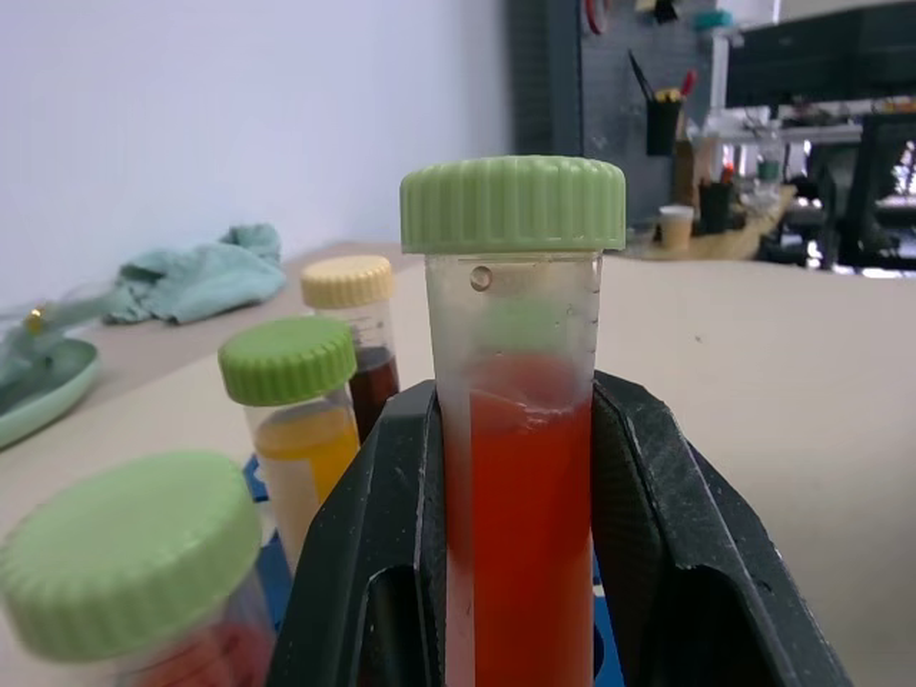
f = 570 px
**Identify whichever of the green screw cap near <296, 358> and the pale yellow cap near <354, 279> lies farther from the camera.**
The pale yellow cap is further away.

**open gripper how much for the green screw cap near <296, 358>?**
About 0.03 m, judging by the image.

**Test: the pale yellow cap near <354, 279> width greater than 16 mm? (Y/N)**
Y

